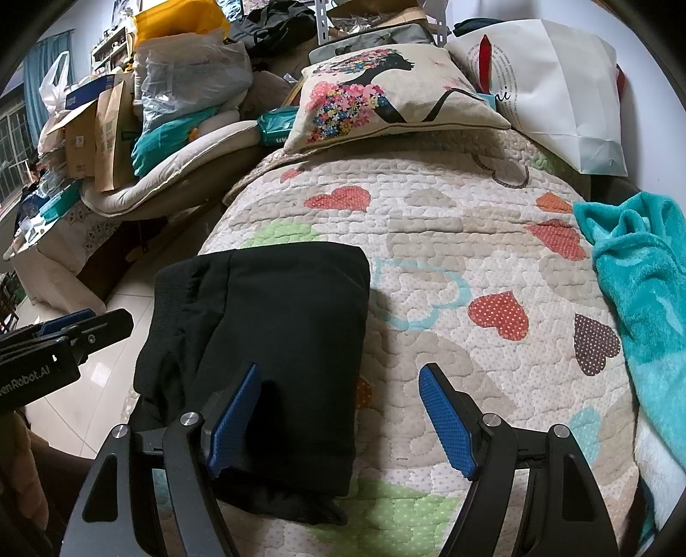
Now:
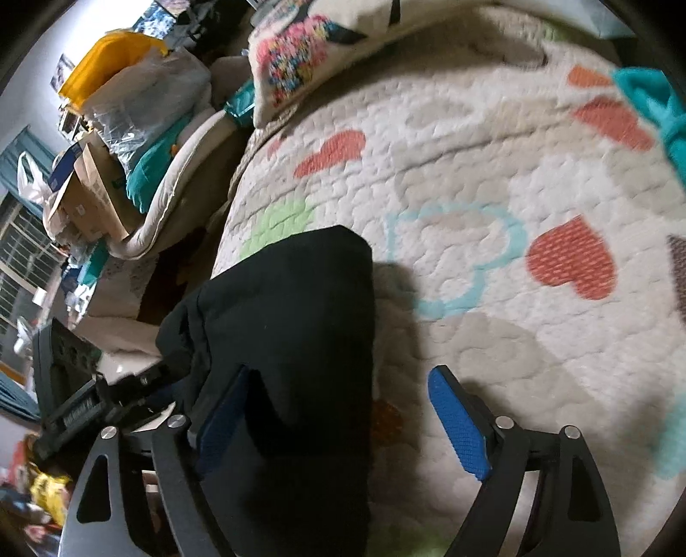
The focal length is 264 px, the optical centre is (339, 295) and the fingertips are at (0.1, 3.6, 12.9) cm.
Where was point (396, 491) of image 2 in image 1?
[365, 445]
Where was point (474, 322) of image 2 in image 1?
[428, 337]
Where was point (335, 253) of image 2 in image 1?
[353, 265]
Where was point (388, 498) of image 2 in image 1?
[357, 452]
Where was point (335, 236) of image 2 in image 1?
[355, 253]
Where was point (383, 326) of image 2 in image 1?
[364, 327]
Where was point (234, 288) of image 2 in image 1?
[263, 260]
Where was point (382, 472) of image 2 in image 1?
[353, 430]
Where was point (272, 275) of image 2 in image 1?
[307, 260]
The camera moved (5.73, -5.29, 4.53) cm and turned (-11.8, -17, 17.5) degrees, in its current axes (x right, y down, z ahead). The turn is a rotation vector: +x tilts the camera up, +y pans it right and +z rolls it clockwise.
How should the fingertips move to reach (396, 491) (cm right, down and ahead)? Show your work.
Match in image 1: (365, 445)
Lens distortion: too large to triangulate
Estimated depth ≈ 11.1 cm
Right of the camera ≈ 3.1 cm
Down from the camera ≈ 10.6 cm
Offset = (right, down, depth) - fingertips = (3.1, 10.6, 11.1) - (0.1, 3.6, 12.9) = (3.0, 7.0, -1.8) cm
Between the fingers? no
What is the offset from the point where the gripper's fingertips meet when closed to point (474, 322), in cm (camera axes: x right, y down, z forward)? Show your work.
Match in image 1: (428, 337)
Lens distortion: noticeable, but triangulation still works here
Without the rotation = (428, 337) rotated by (11.8, 17, -17.5) degrees = (529, 238)
Parallax in y = 238 - 322 = -84 px
Pixels from centre = 238 - 295 = -57 px
Depth = (focal length · move down - pixels from centre · move ahead) / parallax = (264 · (-5.29) - (-57) · 4.53) / (-84) = (-1396.56 - (-258.21)) / (-84) = -1138.35 / (-84) = 13.6 cm
Right of the camera ≈ 7.7 cm
Down from the camera ≈ 1.6 cm
Offset = (right, down, depth) - fingertips = (7.7, 1.6, 13.6) - (0.1, 3.6, 12.9) = (7.6, -2.0, 0.7) cm
Between the fingers? no
